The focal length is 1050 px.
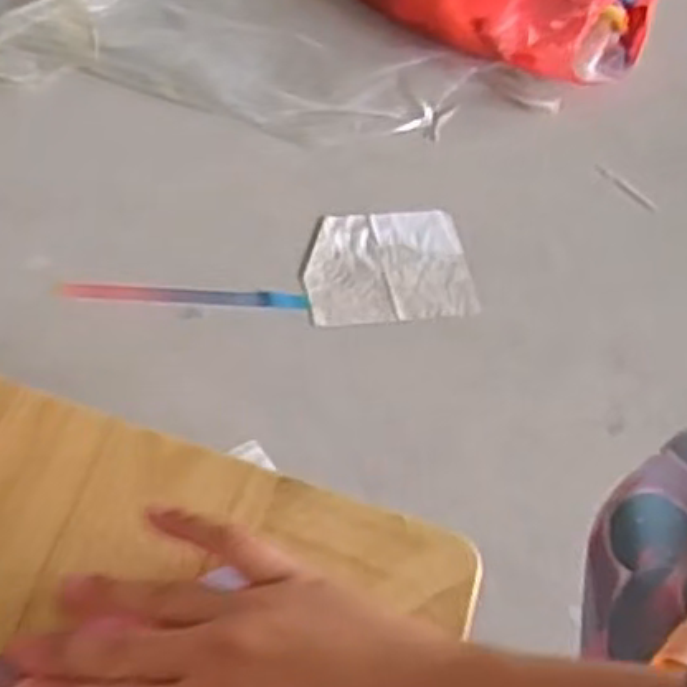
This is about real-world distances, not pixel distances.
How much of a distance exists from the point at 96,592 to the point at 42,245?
82.1 centimetres

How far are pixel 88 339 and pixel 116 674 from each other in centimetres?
72.7

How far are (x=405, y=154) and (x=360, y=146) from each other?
5.8 centimetres

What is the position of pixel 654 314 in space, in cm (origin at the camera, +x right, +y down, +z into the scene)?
(35.4, -3.4, 125.8)

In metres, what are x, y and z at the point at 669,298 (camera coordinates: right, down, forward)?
(0.373, -0.054, 1.268)

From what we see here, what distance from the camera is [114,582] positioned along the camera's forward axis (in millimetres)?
432

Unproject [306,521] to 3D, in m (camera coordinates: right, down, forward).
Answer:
(-0.017, 0.081, 0.486)

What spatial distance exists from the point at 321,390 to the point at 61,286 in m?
0.310

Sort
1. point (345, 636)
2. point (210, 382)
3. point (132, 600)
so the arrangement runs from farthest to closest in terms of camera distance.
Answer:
point (210, 382) → point (132, 600) → point (345, 636)

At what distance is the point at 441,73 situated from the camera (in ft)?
4.755

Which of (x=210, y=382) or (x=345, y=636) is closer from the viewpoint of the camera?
(x=345, y=636)

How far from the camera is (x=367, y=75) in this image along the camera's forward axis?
1.430m

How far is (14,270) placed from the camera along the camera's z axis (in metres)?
1.152

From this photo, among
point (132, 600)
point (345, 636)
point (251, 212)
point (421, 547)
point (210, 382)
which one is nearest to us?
point (345, 636)

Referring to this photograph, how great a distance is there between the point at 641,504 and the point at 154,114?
90.2cm

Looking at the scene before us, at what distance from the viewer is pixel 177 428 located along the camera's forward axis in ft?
3.501

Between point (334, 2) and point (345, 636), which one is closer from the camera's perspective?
point (345, 636)

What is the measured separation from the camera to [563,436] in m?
1.140

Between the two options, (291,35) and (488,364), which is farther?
(291,35)

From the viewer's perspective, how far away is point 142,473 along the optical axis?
0.485 metres

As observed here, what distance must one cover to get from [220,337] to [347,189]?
0.928 feet

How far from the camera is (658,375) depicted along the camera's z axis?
121.1 cm

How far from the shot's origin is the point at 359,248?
4.060 feet
